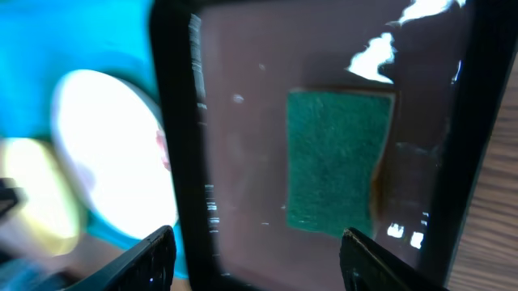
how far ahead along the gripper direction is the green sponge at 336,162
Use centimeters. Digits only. 6.4
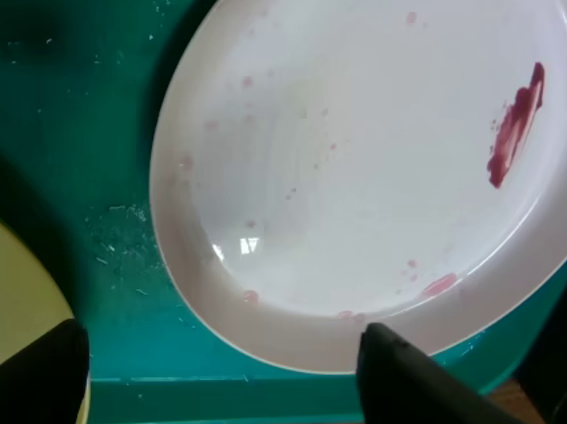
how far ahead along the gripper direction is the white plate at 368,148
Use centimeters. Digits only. 8.5
